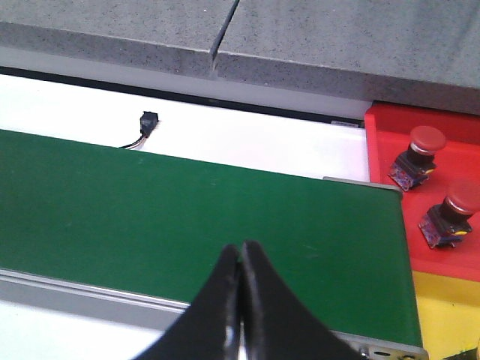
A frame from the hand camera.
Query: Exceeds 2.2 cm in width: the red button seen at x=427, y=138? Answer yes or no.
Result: yes
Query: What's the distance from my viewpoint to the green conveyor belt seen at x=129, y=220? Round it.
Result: about 33 cm
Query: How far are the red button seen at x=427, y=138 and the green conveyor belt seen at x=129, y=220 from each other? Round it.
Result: about 32 cm
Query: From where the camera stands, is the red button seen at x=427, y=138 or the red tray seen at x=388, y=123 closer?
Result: the red button
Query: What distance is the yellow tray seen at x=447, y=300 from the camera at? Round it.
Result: about 36 cm
